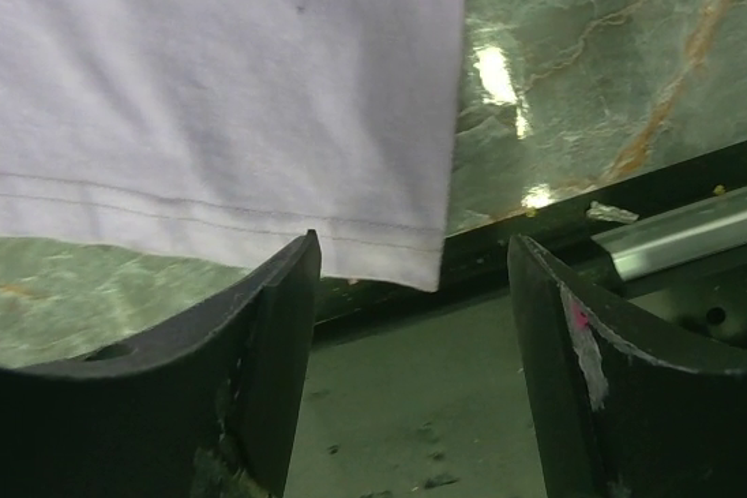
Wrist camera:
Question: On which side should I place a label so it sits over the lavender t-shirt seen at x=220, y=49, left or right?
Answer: left

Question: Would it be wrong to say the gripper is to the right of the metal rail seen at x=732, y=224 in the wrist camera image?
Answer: yes

